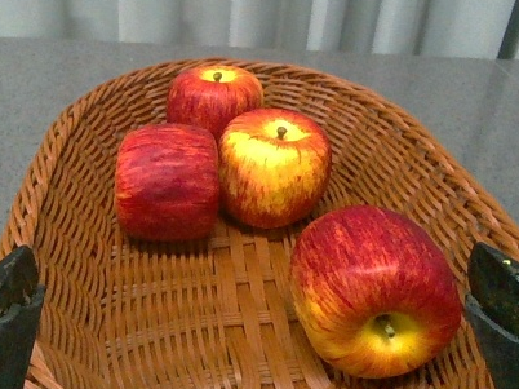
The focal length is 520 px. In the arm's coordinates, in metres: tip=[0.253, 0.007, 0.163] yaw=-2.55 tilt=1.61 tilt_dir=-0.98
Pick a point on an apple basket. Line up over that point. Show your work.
Apple basket: pixel (173, 343)
Going straight down, the gripper lands: below the image
Offset right in the image: about -0.016 m
Offset up in the image: about 0.096 m
Image right, in the arm's axes = (cos(yaw), sin(yaw)) = (cos(-2.55), sin(-2.55)) = (-0.830, -0.558)
Image up, in the arm's axes = (-sin(yaw), cos(yaw)) = (0.558, -0.830)
Move = offset right * image right + offset up * image up = -0.016 * (-0.830, -0.558) + 0.096 * (0.558, -0.830) = (0.067, -0.071) m
Goal = tip + move = (0.253, 0.007) + (0.067, -0.071) = (0.320, -0.064) m
Distance to move = sqrt(0.067^2 + (-0.071)^2) = 0.098 m
Lined up before the move (within 0.02 m)? 0.098 >= 0.02, so no
